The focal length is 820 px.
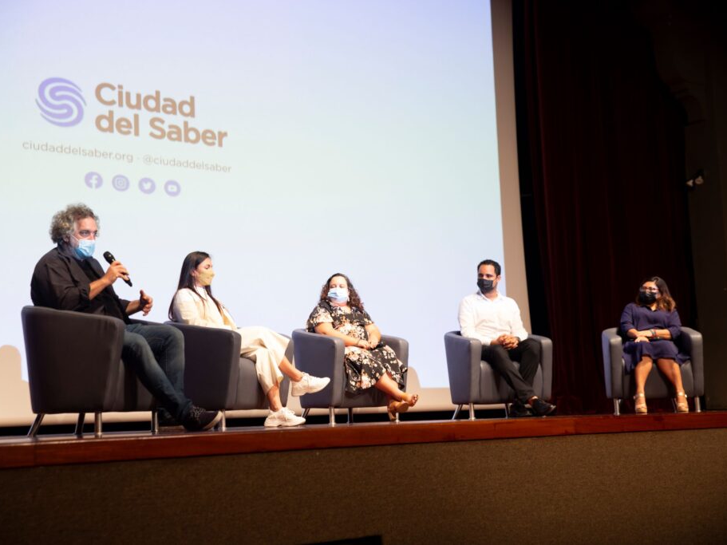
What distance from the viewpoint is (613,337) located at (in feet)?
17.0

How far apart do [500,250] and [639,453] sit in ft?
8.21

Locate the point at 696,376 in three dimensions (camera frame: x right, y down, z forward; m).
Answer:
(2.08, 0.65, 5.19)

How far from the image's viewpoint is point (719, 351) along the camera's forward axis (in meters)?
6.78

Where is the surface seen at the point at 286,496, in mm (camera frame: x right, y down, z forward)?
(-236, 691, 2540)

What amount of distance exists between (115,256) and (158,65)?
109 cm

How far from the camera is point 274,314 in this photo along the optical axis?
15.6 feet

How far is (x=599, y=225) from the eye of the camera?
651 centimetres

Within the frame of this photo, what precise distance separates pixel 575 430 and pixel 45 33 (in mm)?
3183

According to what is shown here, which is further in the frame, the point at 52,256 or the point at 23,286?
the point at 23,286

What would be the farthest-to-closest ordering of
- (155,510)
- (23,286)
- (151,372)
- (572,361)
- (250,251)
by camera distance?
(572,361) → (250,251) → (23,286) → (151,372) → (155,510)

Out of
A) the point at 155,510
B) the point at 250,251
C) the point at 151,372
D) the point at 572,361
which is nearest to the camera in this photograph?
the point at 155,510

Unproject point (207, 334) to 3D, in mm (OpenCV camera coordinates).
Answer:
(-721, 288, 3813)

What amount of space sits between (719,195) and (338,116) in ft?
11.5

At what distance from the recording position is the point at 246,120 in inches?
189

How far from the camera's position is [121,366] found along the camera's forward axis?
11.2 feet

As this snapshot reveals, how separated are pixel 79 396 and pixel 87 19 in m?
2.17

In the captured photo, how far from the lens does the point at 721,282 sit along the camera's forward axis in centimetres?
681

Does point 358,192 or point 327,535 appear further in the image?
point 358,192

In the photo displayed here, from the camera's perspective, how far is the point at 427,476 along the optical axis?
2882 mm

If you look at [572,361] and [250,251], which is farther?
[572,361]

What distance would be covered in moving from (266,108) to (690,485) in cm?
304

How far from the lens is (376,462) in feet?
9.05
